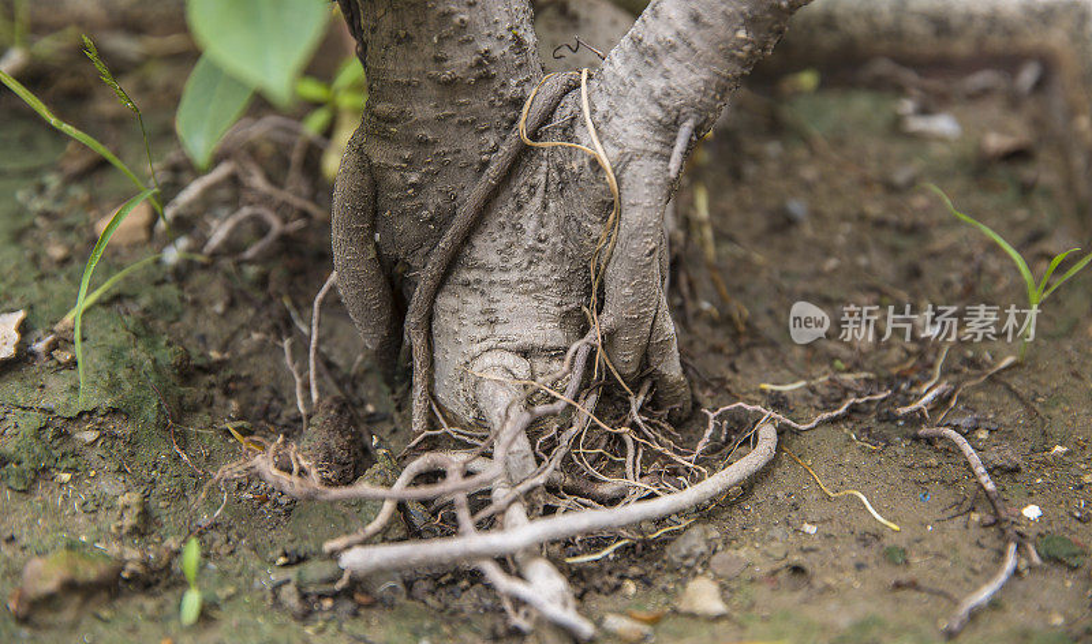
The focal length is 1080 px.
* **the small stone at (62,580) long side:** 3.7 cm
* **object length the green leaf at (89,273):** 8.5 cm
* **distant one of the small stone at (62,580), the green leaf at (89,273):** The green leaf
